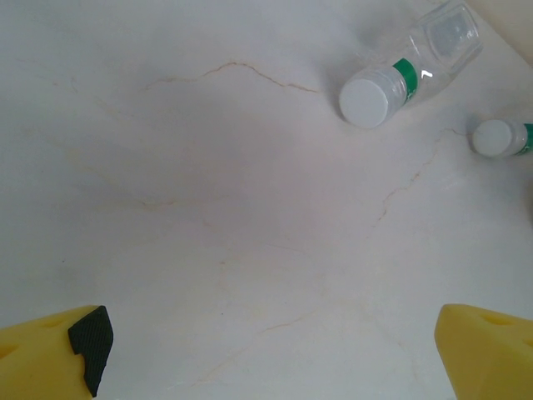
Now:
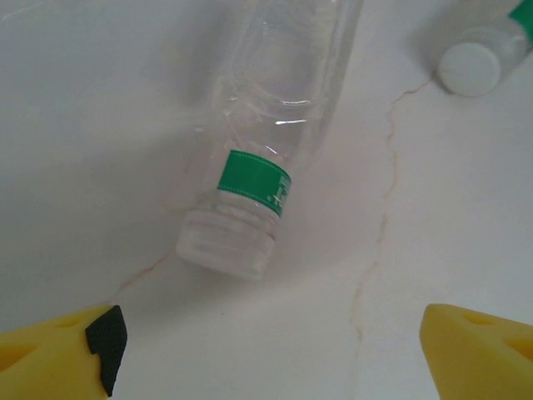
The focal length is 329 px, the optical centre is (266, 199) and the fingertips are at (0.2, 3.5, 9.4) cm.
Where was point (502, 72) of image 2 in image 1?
[508, 148]
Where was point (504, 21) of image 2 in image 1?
[521, 125]
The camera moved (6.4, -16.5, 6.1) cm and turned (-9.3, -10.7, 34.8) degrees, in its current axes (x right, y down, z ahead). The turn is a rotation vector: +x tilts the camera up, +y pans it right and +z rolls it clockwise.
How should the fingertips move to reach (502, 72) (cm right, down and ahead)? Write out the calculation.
Same point in image 1: (508, 148)
Lens distortion: small
Corrected for the turn = (508, 148) rotated by (9.3, 10.7, -34.8) degrees = (527, -106)
Disparity in y = -106 - 72 = -178 px
Pixels from centre = -106 - 199 = -305 px
Depth = (focal length * move down - pixels from centre * move ahead) / disparity = (329 * (-16.5) - (-305) * 6.1) / (-178) = (-5428.5 - (-1860.5)) / (-178) = -3568 / (-178) = 20.0 cm
Right of the camera ~ 14.5 cm
Down from the camera ~ -7.9 cm
Offset = (right, down, depth) - fingertips = (14.5, -7.9, 20.0) - (0.2, 3.5, 9.4) = (14.3, -11.4, 10.6) cm
Would closing now pinch that exact spot? no
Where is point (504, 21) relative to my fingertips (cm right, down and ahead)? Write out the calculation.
Same point in image 1: (521, 125)
Lens distortion: small
Corrected for the turn = (521, 125) rotated by (9.3, 10.7, -34.8) degrees = (528, -146)
Disparity in y = -146 - 21 = -167 px
Pixels from centre = -146 - 199 = -345 px
Depth = (focal length * move down - pixels from centre * move ahead) / disparity = (329 * (-16.5) - (-345) * 6.1) / (-167) = (-5428.5 - (-2104.5)) / (-167) = -3324 / (-167) = 19.9 cm
Right of the camera ~ 14.5 cm
Down from the camera ~ -10.9 cm
Offset = (right, down, depth) - fingertips = (14.5, -10.9, 19.9) - (0.2, 3.5, 9.4) = (14.3, -14.4, 10.5) cm
Would closing now pinch that exact spot? no
